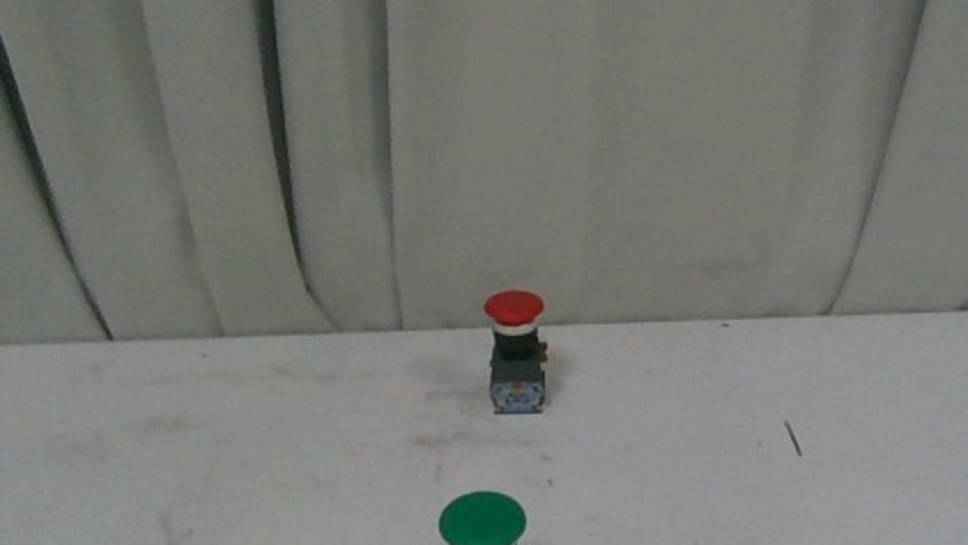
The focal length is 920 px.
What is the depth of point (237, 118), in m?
0.587
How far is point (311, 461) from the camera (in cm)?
57.0
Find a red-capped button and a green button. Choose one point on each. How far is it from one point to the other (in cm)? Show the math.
Red-capped button: pixel (511, 309), depth ≈ 57.9 cm
Green button: pixel (484, 523), depth ≈ 40.0 cm
Difference across the image ≈ 10.7 cm
Depth difference = 57.9 - 40.0 = 17.9 cm
Straight-line distance = sqrt(difference across the image^2 + depth difference^2) = sqrt(10.7^2 + 17.9^2) = 20.9 cm
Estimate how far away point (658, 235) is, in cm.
66.0
